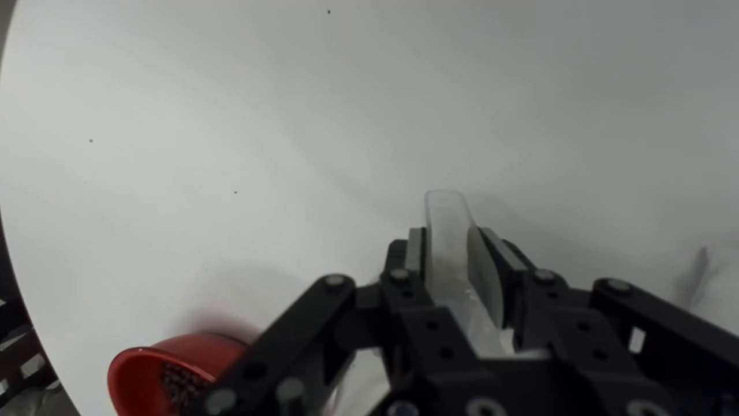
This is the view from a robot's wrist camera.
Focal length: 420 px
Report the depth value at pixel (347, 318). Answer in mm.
The depth is 114 millimeters.
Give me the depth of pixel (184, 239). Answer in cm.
That's 30.6 centimeters.
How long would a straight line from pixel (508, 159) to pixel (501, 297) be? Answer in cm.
That's roughly 7.6 centimeters.
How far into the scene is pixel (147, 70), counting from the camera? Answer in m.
Its depth is about 0.250 meters.
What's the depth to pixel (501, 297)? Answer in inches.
About 5.7 inches.
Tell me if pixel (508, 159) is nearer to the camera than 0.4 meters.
Yes
